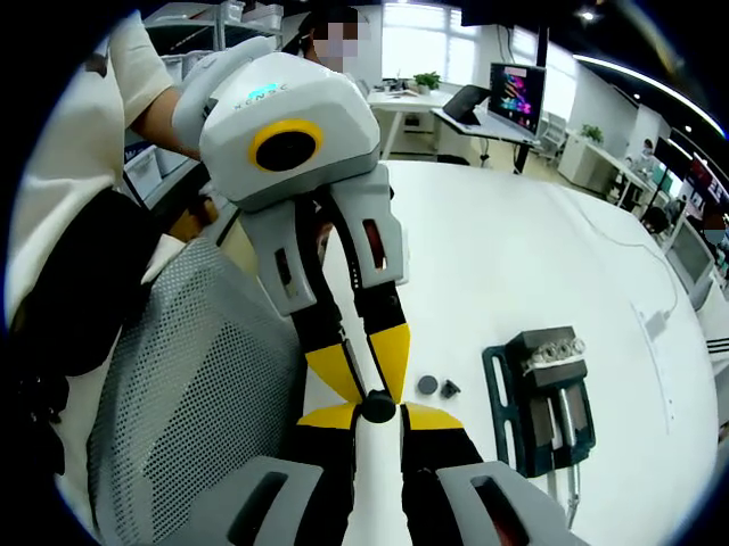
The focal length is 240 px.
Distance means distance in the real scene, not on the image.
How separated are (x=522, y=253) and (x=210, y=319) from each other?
1.346 feet

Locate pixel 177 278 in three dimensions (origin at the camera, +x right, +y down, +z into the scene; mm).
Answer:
(-145, -7, 133)

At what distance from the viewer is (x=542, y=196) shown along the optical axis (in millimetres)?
470

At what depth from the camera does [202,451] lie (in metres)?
0.118

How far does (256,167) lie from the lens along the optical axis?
0.071 meters

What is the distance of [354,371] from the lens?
11.9 cm

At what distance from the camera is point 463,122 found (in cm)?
53.2

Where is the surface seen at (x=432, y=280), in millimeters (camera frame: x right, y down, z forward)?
(70, -10, 293)

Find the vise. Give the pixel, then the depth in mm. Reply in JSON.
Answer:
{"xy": [546, 393], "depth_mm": 171}

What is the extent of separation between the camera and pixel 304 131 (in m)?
0.062

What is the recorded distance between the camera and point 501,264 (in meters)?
0.312

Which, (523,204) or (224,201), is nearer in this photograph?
(523,204)

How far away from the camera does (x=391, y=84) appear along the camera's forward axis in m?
2.390

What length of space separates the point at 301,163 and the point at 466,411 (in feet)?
0.749

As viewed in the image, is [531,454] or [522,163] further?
[522,163]

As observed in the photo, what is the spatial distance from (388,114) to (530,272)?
8.144ft

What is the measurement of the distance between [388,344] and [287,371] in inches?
6.26

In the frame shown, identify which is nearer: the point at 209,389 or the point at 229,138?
the point at 229,138
